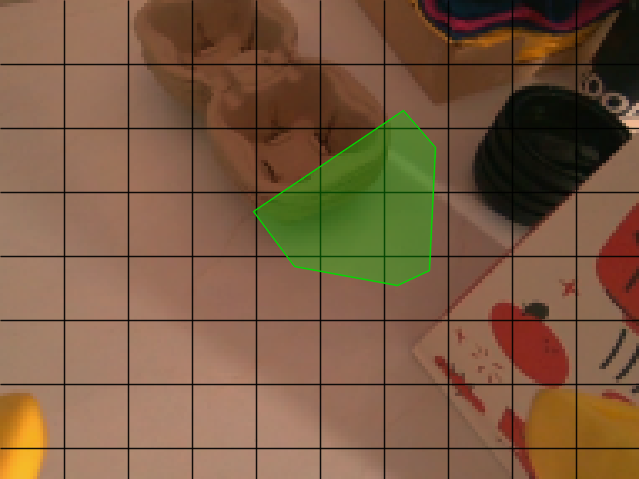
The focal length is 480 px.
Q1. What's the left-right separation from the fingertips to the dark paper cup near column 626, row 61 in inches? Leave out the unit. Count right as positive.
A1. 10.0

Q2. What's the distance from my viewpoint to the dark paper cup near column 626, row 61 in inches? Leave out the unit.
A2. 13.8

